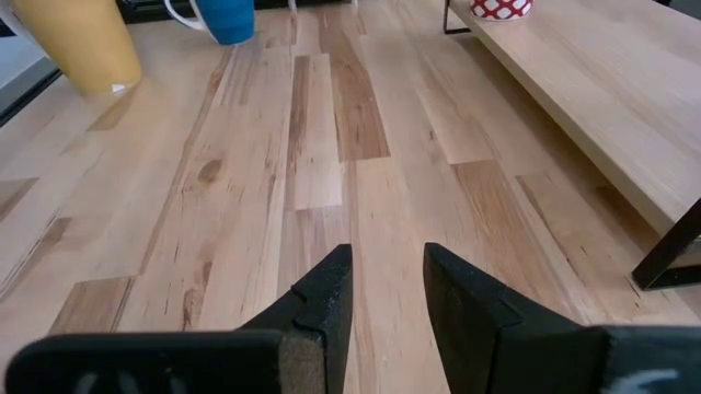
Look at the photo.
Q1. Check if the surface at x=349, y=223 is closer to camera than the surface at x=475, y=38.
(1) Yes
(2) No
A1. 1

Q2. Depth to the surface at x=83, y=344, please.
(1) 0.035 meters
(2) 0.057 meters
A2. 1

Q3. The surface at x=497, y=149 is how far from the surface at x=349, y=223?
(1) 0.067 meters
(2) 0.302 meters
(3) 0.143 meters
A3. 3

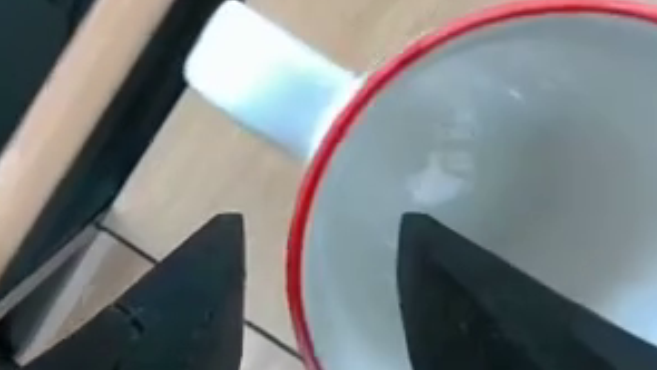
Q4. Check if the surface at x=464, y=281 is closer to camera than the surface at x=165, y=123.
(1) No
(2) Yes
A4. 2

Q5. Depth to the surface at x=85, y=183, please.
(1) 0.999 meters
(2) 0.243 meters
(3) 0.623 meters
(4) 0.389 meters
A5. 2

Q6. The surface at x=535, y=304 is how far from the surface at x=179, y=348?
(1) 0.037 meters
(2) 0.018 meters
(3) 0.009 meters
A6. 1

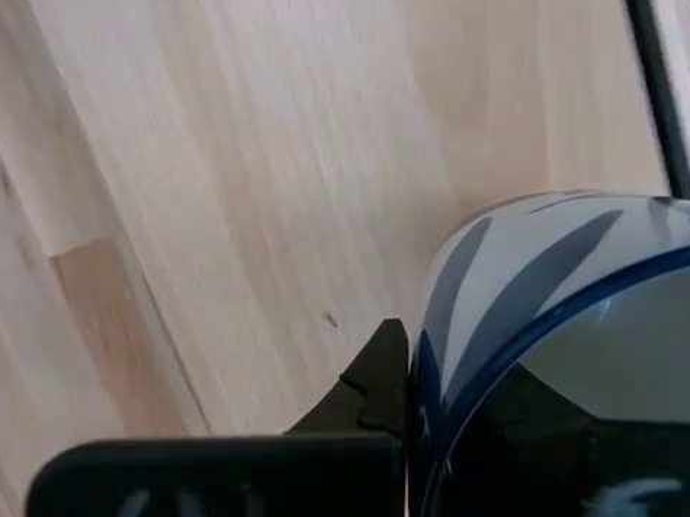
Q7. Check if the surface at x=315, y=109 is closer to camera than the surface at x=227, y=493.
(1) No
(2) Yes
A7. 1

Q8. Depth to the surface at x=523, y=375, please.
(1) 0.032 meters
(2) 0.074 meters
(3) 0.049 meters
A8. 2

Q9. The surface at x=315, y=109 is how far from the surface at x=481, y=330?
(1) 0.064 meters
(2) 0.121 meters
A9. 2

